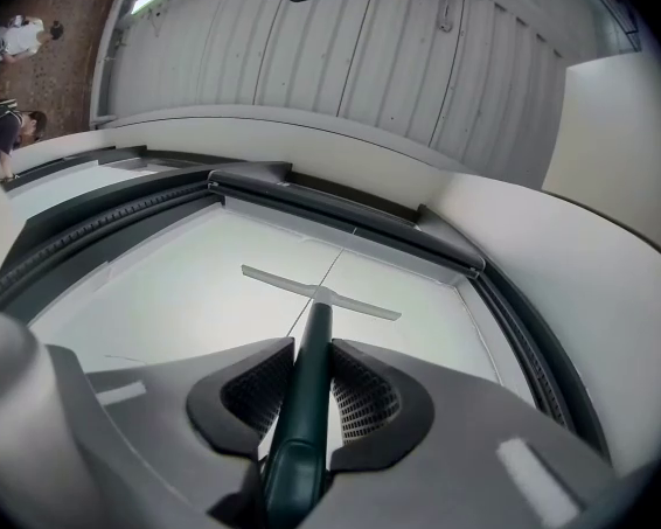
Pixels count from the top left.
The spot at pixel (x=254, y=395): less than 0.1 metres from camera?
yep
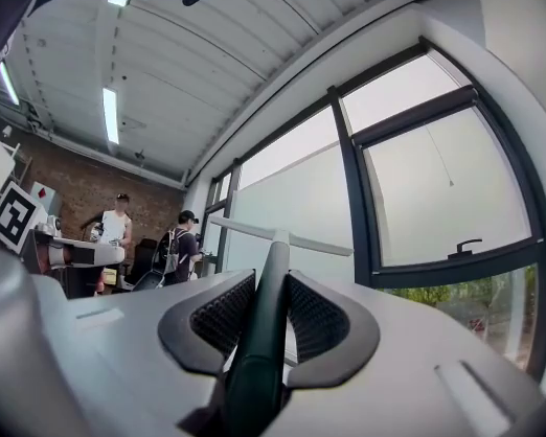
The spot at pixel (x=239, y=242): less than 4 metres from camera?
yep
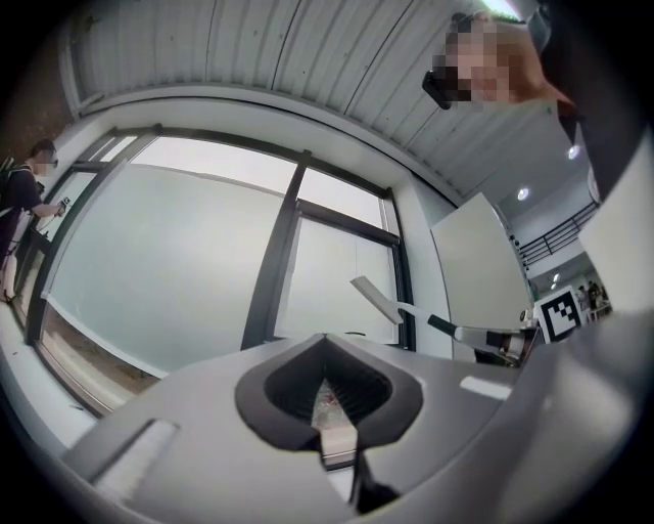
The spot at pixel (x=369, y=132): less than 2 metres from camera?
yep
